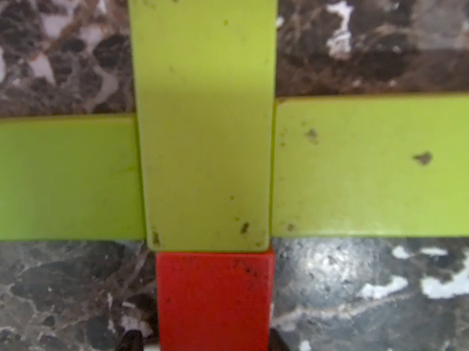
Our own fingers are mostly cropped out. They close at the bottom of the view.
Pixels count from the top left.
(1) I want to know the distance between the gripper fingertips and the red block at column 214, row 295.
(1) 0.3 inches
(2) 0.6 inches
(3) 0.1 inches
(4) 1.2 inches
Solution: (4) 1.2 inches
